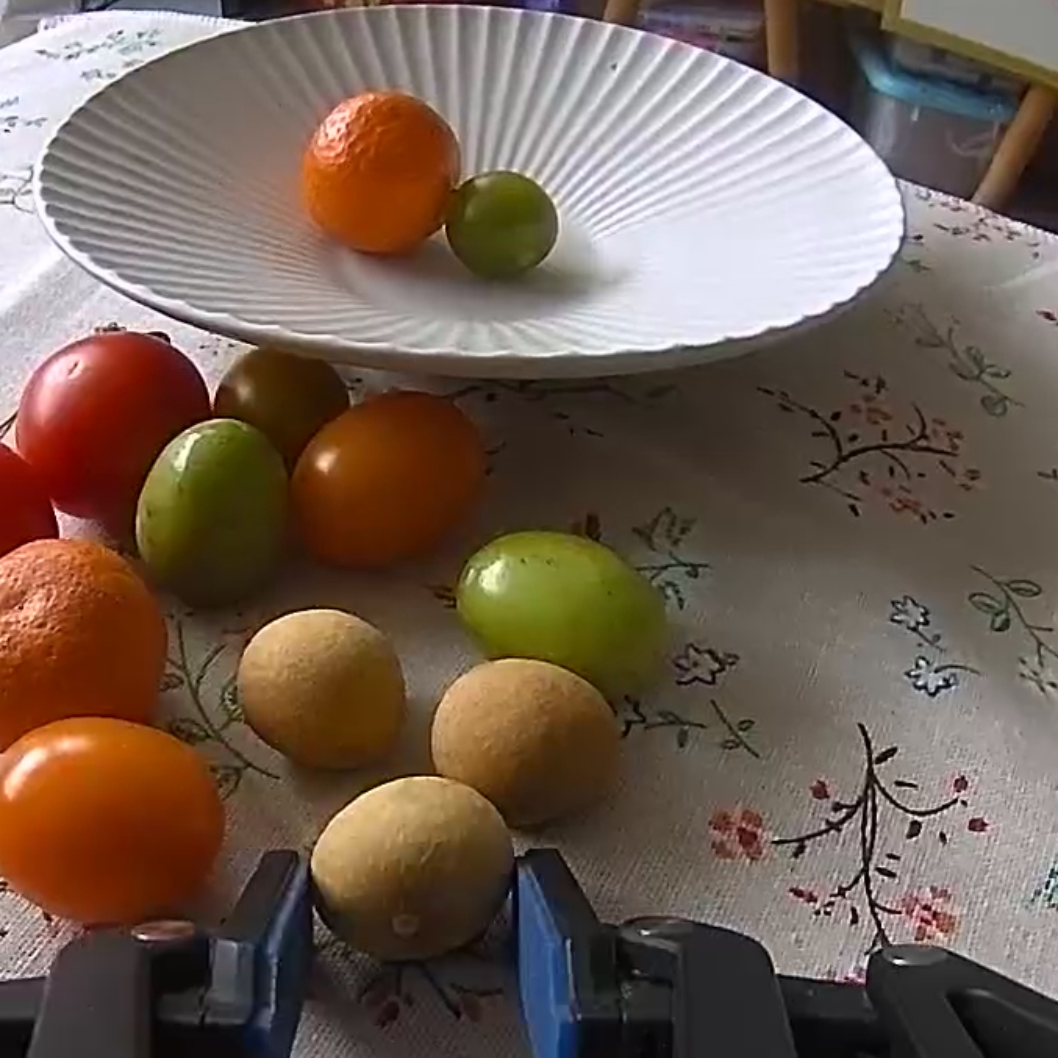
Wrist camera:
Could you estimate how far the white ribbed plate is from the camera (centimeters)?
27.2cm
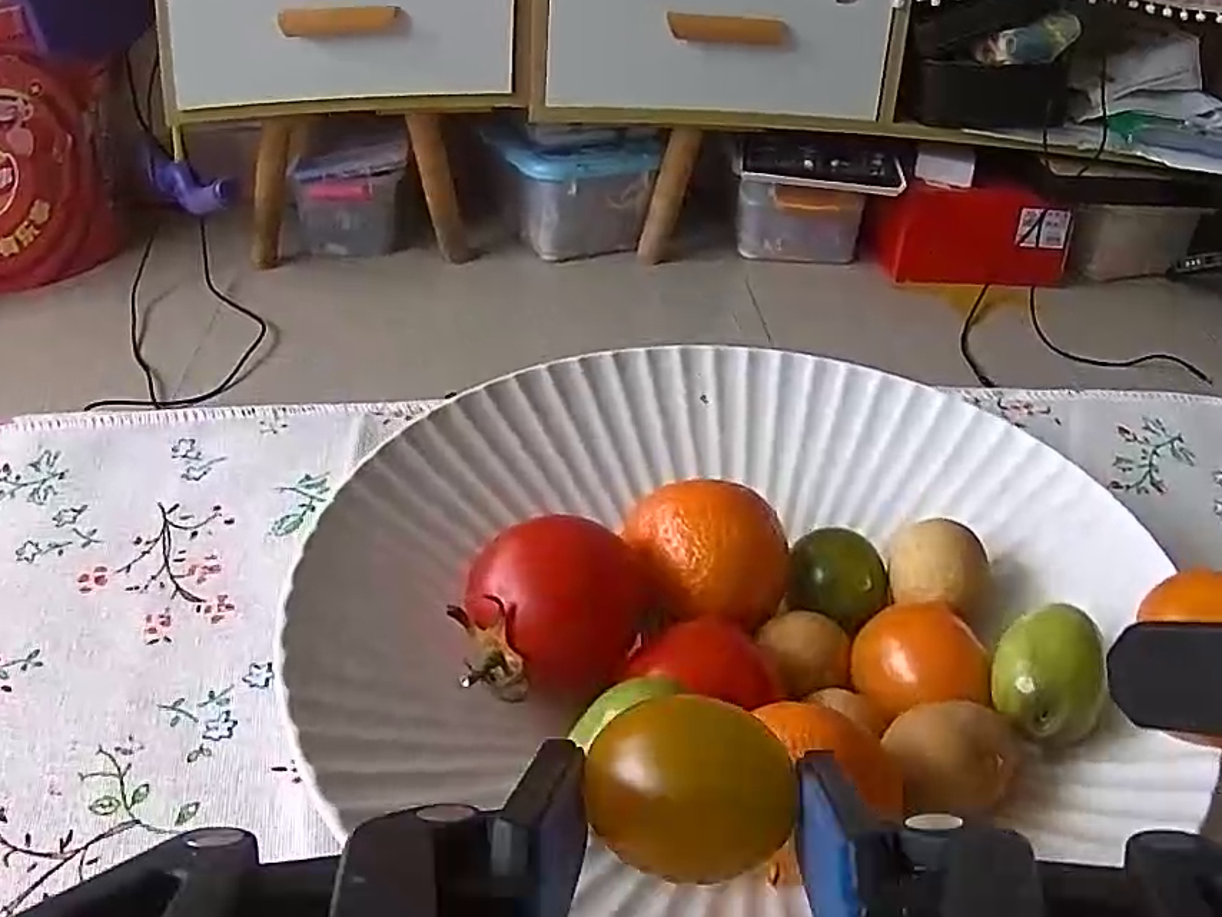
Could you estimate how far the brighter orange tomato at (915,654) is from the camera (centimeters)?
22.1cm
